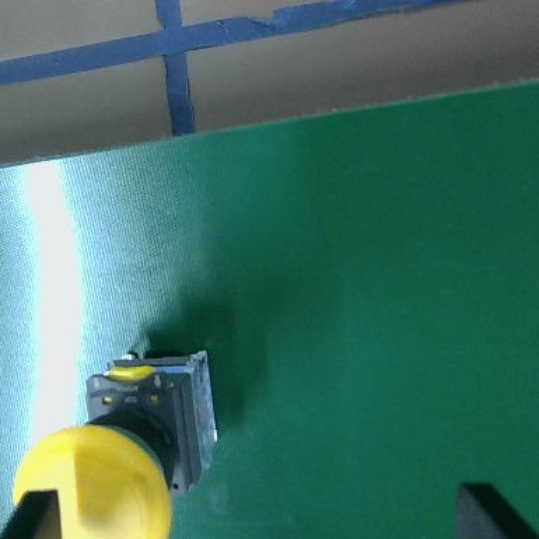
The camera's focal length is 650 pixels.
What translation, sideways and vertical only, points the jaws at the yellow cap seen at x=111, y=489, in centimetres?
Answer:
3.5 centimetres to the left, 0.3 centimetres up
Checking: how far is the yellow cap seen at x=111, y=489 from my camera right now, in centimetres?
Answer:
Approximately 15.8 centimetres
